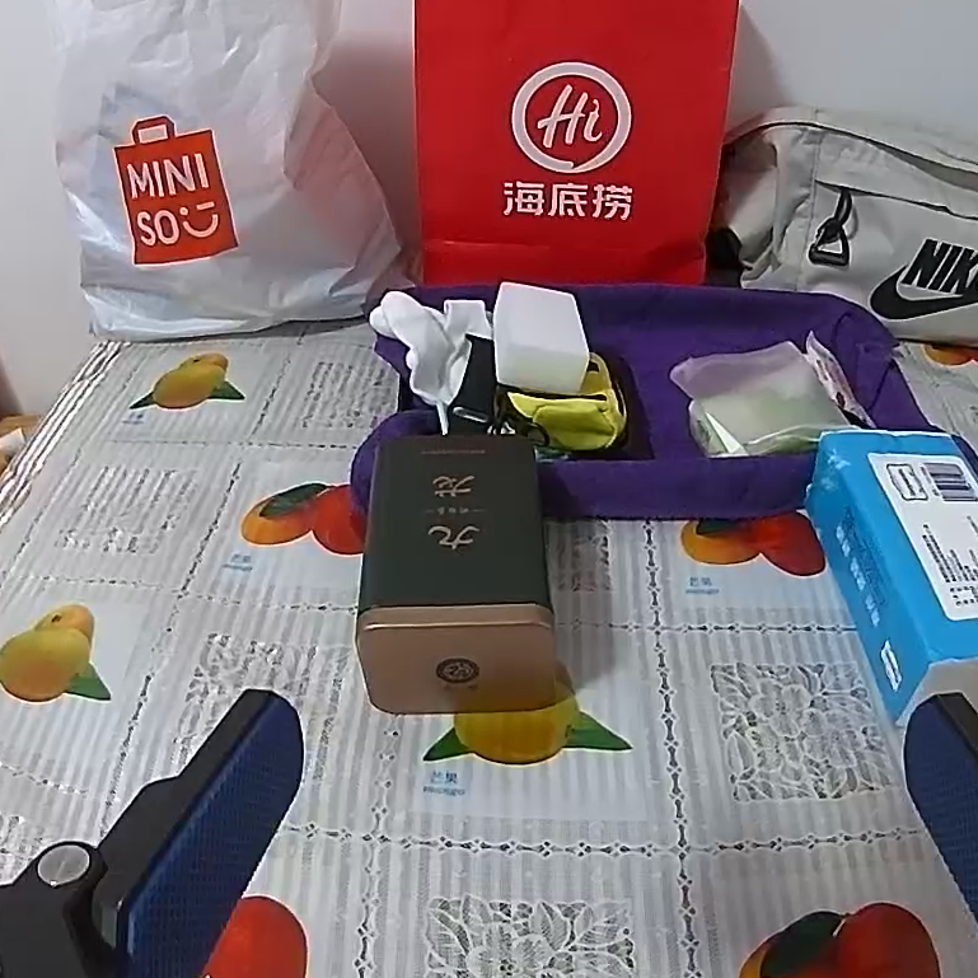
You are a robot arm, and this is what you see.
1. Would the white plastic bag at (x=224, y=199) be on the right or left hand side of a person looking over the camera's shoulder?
left
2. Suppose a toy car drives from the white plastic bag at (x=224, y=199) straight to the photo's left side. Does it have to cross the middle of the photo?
no
